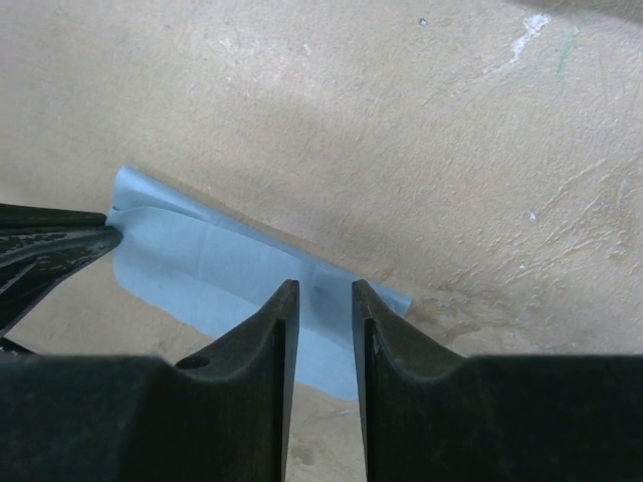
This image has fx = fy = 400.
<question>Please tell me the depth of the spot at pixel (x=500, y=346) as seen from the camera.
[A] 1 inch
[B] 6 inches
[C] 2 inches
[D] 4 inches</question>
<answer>B</answer>
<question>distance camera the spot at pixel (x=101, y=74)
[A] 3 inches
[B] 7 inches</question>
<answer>B</answer>
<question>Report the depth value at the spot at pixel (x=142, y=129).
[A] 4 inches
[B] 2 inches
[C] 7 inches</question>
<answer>C</answer>
